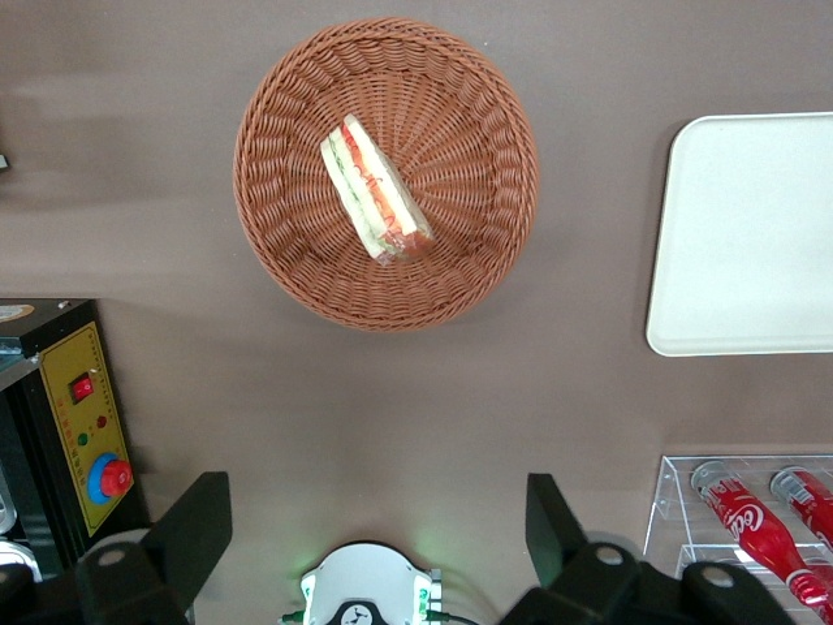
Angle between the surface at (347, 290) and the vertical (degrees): 36
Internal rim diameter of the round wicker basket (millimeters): 273
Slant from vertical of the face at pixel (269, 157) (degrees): 30
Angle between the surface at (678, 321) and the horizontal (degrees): 0
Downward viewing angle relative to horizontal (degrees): 70
